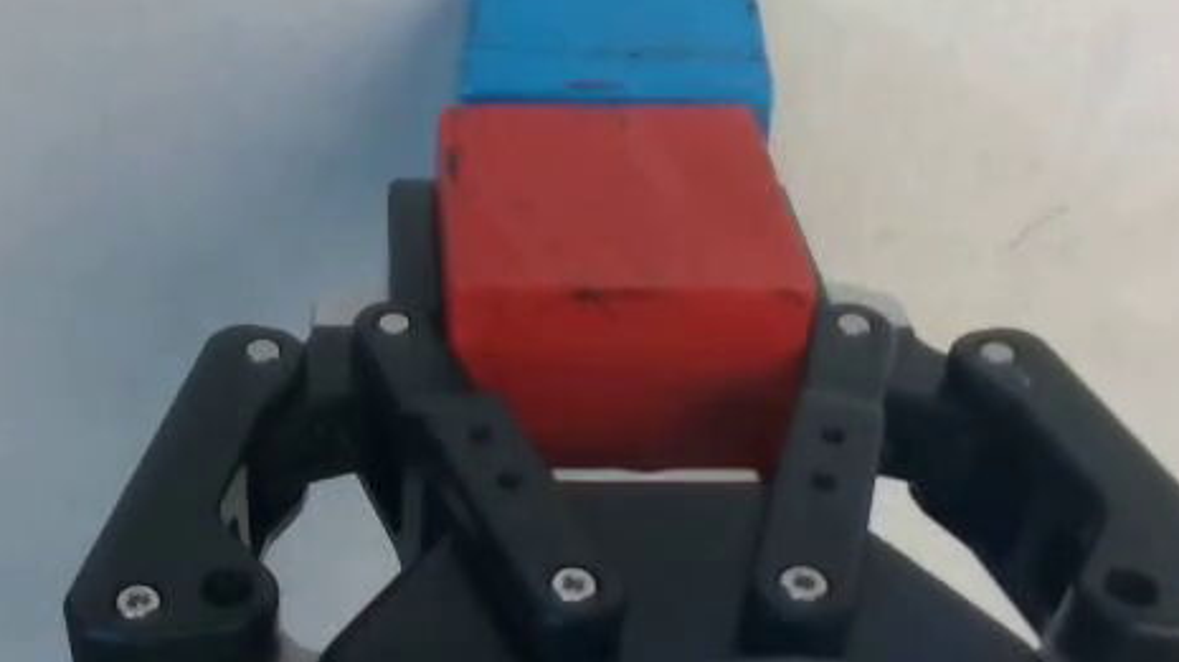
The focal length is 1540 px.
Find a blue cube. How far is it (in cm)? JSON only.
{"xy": [566, 31], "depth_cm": 25.7}
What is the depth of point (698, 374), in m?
0.187
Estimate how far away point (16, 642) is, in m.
0.424
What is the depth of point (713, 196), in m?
0.197
